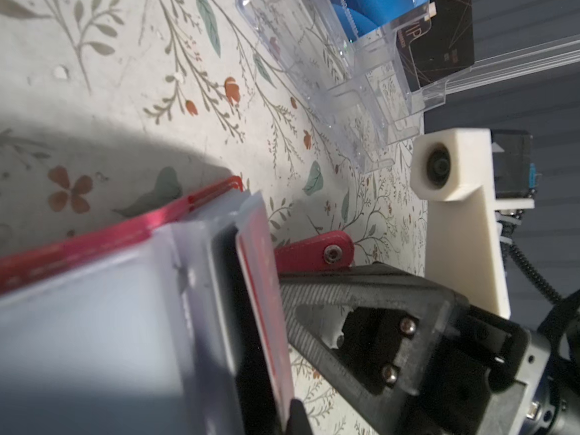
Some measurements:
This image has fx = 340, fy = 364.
Should the TCP slide left or right to align with the black VIP credit card?

right

Would moving the gripper 10 cm in its pointing direction leave it still before the black VIP credit card?

yep

Say whether I should move up or down, in my camera's view, to point at the black VIP credit card.

up

